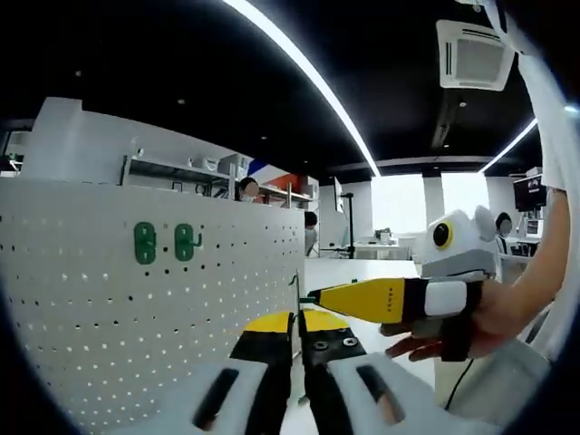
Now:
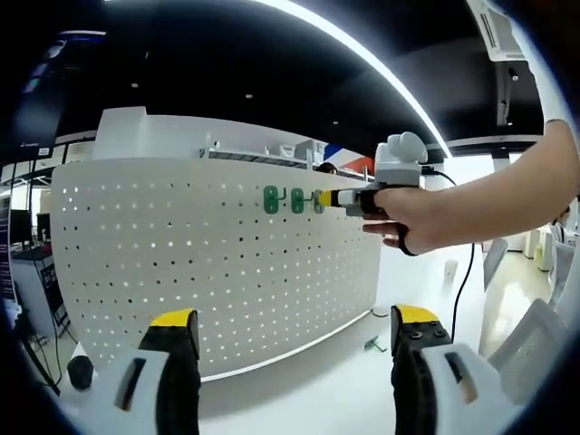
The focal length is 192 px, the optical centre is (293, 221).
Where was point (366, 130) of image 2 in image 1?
[294, 147]
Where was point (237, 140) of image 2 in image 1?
[162, 149]
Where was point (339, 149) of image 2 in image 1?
[264, 166]
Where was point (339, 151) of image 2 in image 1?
[264, 167]
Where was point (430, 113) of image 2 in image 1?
[363, 133]
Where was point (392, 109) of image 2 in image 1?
[324, 127]
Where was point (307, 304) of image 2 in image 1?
hidden
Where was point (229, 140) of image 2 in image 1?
[154, 148]
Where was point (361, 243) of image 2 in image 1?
[279, 285]
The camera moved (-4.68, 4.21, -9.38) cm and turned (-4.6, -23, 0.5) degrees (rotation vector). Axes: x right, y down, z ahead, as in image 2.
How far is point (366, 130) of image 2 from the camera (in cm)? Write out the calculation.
Match in image 1: (294, 147)
Lens distortion: too large to triangulate
Depth ≈ 336.9 cm
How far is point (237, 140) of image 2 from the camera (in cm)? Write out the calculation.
Match in image 1: (162, 149)
Lens distortion: too large to triangulate
Depth ≈ 268.5 cm
